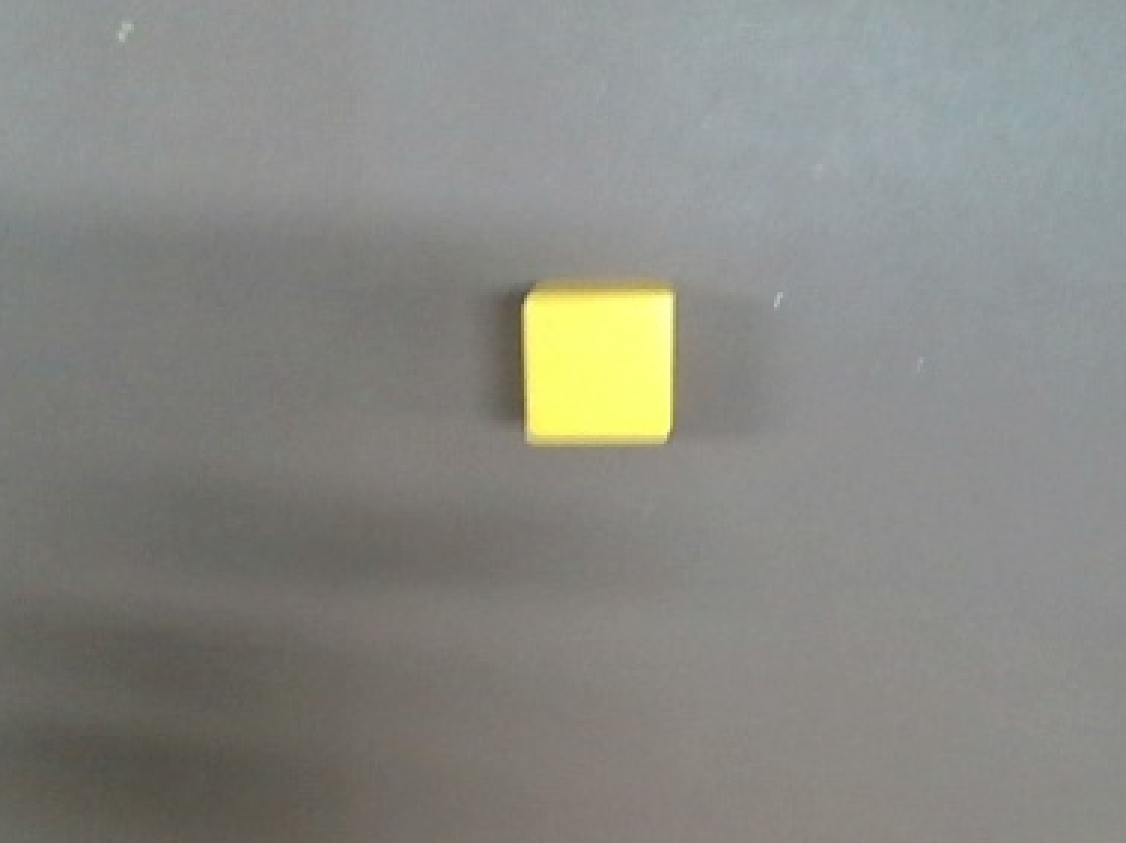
[INFO] gripper opening for the block: 5 centimeters
[INFO] range to the block: 39 centimeters
